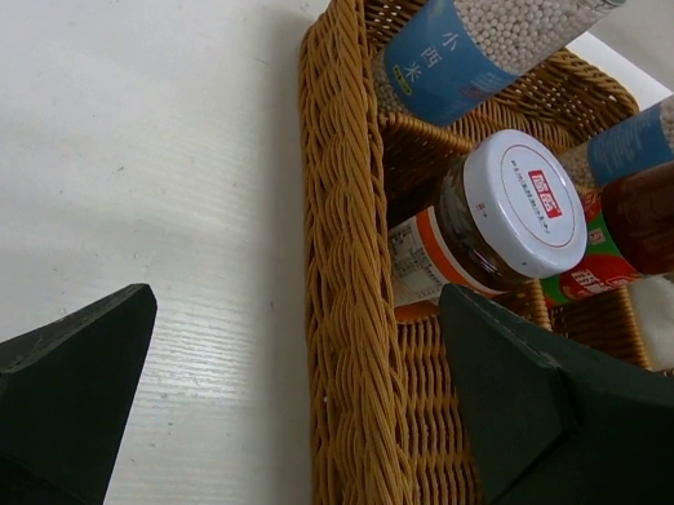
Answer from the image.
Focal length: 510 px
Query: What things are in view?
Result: Wicker basket, jars, bottles, white surface, gripper fingers
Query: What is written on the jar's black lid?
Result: The jar's lid is white, not black; it has a red label with white characters.
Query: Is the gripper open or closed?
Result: Open
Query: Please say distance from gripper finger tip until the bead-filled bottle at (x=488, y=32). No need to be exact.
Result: Approximately 16cm.
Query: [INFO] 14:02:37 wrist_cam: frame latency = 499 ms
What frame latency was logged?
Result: The logged frame latency was 499 ms.
